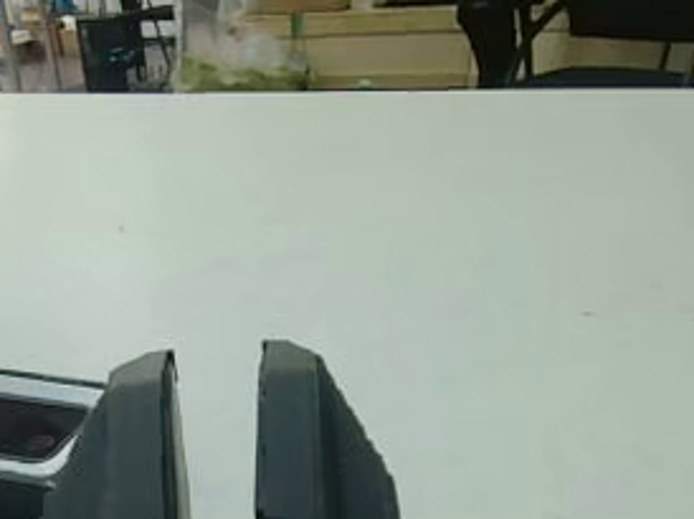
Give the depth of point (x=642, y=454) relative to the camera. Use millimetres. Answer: Maybe 212 millimetres.
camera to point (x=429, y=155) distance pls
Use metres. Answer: It's about 0.511 metres away.
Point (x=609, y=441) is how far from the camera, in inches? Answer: 8.6 inches, roughly.
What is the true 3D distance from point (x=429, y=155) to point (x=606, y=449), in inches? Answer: Around 12.6 inches.
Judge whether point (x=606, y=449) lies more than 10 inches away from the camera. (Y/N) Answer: N
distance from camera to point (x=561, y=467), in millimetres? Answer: Its depth is about 207 millimetres.
